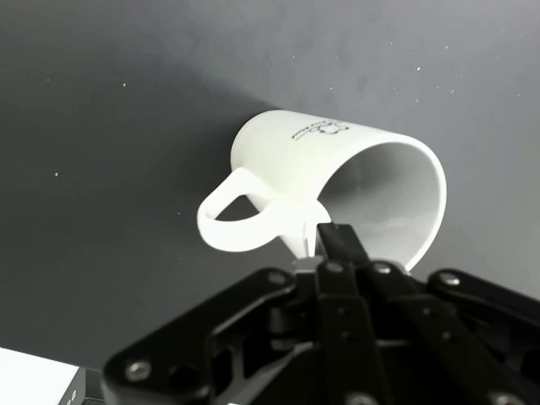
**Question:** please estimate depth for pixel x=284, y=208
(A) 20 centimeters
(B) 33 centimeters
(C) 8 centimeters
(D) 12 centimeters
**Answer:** A

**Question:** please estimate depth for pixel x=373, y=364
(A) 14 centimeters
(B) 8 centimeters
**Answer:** B

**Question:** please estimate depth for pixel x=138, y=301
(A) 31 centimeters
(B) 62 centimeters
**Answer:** A

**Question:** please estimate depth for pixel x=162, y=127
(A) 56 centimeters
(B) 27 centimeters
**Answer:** B

